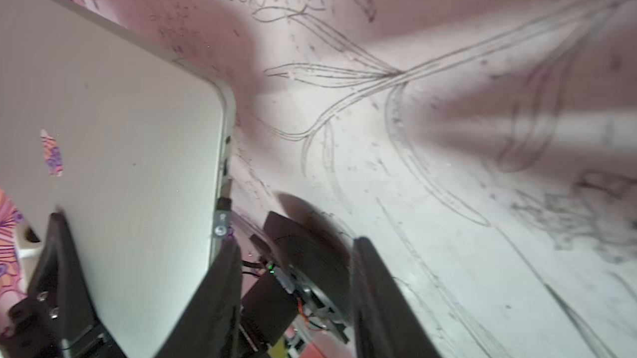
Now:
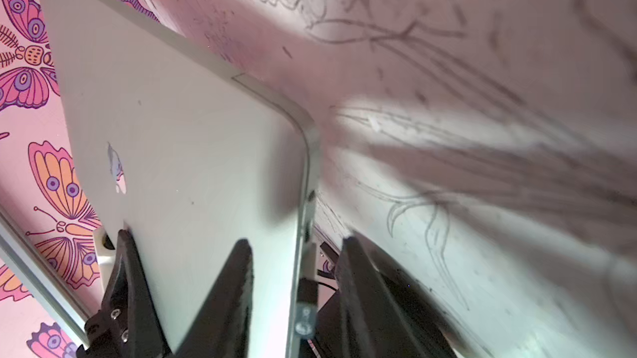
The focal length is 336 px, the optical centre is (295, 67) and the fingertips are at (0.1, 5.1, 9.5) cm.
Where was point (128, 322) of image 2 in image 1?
[58, 299]
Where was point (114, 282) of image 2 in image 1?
[42, 268]
